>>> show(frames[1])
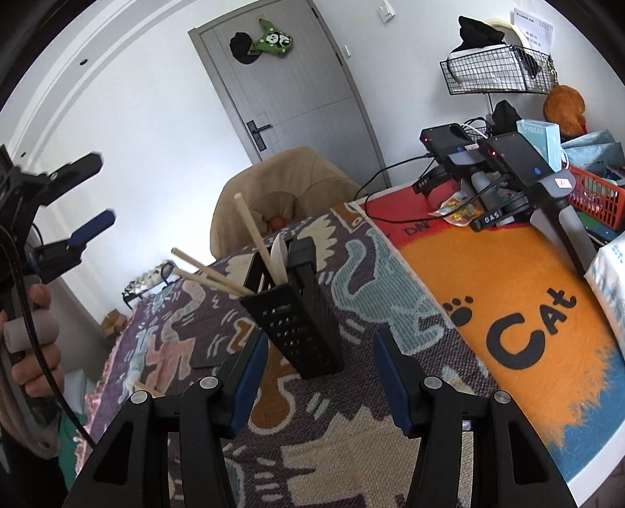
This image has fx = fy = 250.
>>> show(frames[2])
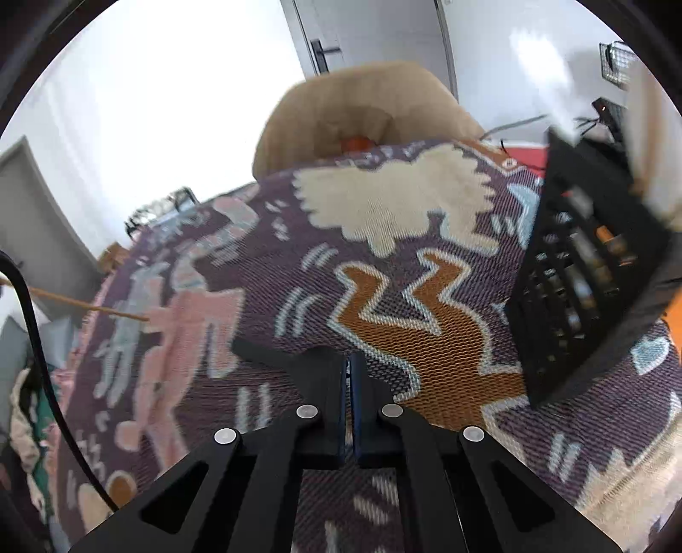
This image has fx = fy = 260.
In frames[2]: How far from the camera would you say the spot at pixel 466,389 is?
I'd say 0.123 meters.

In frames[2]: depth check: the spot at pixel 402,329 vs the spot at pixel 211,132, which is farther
The spot at pixel 211,132 is the farther one.

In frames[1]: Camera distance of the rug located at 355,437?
Its depth is about 0.156 meters.

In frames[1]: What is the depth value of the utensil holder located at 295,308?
It's about 0.177 meters away.

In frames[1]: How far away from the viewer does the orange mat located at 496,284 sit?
Estimated at 0.222 meters.

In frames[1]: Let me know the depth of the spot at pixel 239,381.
I'd estimate 0.074 meters.

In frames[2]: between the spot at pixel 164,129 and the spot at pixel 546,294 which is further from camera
The spot at pixel 164,129 is farther.

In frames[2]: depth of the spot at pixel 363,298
Its depth is about 0.181 meters.

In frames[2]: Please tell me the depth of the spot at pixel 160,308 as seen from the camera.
Its depth is about 0.233 meters.

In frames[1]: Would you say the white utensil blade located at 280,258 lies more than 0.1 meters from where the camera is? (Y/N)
Y.

